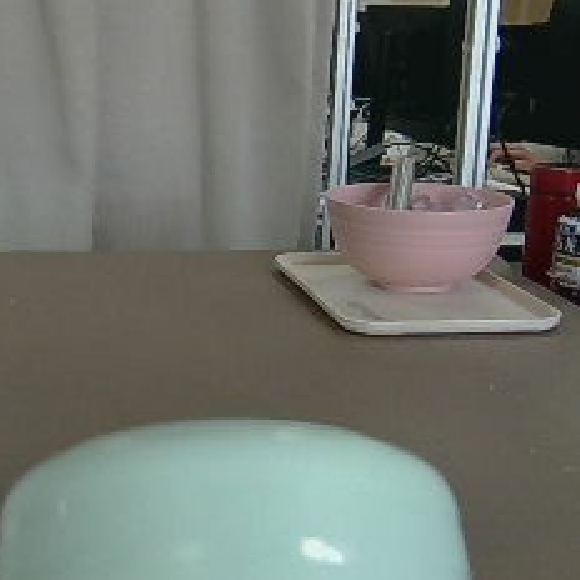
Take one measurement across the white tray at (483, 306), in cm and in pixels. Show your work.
True size ≈ 24.8 cm
Edges: (303, 288), (558, 317)
Size in the image = √((558 - 303)² + (317 - 288)²) = 257 px
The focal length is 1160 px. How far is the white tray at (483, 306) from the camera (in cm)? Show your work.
Depth = focal length · true size / size in the image = 1160 · 24.8 / 257 = 111.9 cm
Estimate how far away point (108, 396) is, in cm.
89.7
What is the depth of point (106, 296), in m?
1.203
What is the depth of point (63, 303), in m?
1.166
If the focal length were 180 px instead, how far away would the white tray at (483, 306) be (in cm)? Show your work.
Depth = focal length · true size / size in the image = 180 · 24.8 / 257 = 17.4 cm
